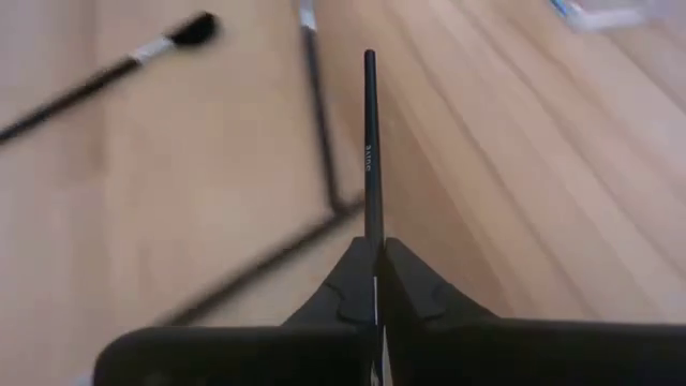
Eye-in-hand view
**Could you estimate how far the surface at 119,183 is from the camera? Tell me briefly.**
Roughly 15.7 cm from the viewpoint.

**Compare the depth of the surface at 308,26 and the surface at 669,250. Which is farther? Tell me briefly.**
The surface at 308,26 is the farther one.

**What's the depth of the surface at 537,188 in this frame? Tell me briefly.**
Depth: 14.6 cm.

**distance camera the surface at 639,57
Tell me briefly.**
Its depth is about 17.4 cm.

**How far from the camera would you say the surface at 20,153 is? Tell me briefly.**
Somewhere near 16.8 cm.

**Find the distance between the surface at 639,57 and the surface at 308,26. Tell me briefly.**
The distance is about 17.4 cm.

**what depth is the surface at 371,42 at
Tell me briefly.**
It's about 18.9 cm away.

